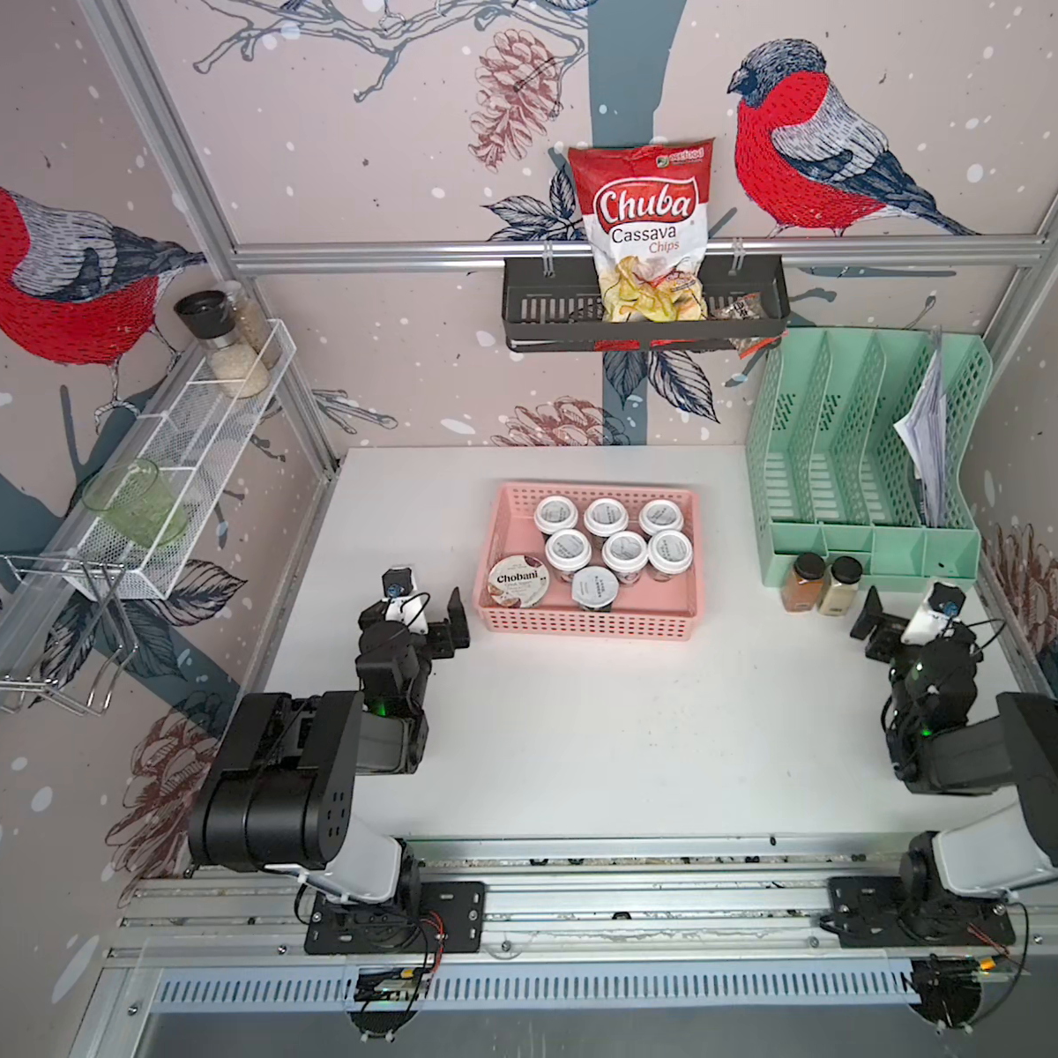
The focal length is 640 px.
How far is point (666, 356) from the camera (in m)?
1.141
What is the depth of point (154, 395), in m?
0.809
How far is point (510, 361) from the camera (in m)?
1.139
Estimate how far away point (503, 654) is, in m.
0.975
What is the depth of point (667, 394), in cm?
119.9
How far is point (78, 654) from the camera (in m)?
0.707
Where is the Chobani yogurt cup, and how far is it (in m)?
(518, 581), 0.994 m
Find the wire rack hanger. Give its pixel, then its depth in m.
(58, 629), 0.685 m
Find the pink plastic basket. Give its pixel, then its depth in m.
(566, 559), 0.997 m
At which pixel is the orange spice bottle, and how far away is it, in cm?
(796, 596), 97.7 cm
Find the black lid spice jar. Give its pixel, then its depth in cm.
(210, 314), 79.6 cm
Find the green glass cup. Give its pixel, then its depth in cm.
(133, 494), 70.3 cm
